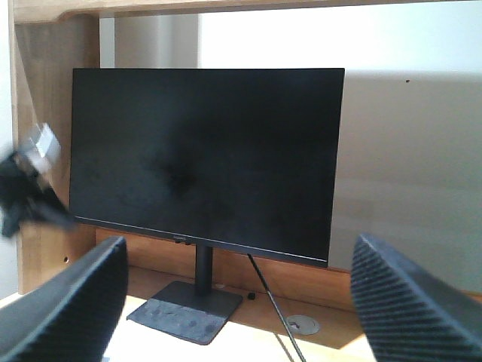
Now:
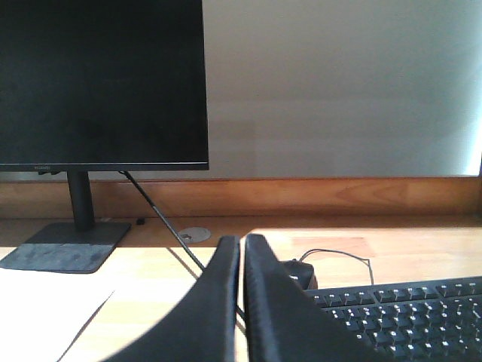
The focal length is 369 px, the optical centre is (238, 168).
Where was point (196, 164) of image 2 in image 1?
[315, 260]
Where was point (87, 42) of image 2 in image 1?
[234, 138]
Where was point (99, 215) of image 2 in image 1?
[215, 280]
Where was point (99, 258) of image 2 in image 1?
[213, 330]
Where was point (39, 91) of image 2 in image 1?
[188, 174]
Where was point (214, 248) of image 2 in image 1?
[322, 346]
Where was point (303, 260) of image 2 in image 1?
out of view
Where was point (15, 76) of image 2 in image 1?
[172, 159]
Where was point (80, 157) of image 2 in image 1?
[211, 235]
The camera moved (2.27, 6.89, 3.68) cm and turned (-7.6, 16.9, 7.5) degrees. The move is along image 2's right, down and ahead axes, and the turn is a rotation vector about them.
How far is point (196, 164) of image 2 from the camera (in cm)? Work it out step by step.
In image 1: (315, 260)
Lens distortion: small
With the camera's turn undone = (315, 260) rotated by (7.6, -16.9, -7.5) degrees = (212, 205)
Parallax in y = 205 - 164 = 41 px
Pixels from centre = 205 - 168 = 37 px
Depth = (focal length * move down - pixels from centre * move ahead) / parallax = (369 * 6.89 - 37 * 3.68) / 41 = (2542.41 - 136.16) / 41 = 2406.25 / 41 = 58.7 cm
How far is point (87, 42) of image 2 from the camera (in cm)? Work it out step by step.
In image 1: (234, 138)
Lens distortion: small
With the camera's turn undone = (234, 138) rotated by (7.6, -16.9, -7.5) degrees = (113, 93)
Parallax in y = 93 - 42 = 51 px
Pixels from centre = 93 - 168 = -75 px
Depth = (focal length * move down - pixels from centre * move ahead) / parallax = (369 * 6.89 - (-75) * 3.68) / 51 = (2542.41 - (-276)) / 51 = 2818.41 / 51 = 55.3 cm
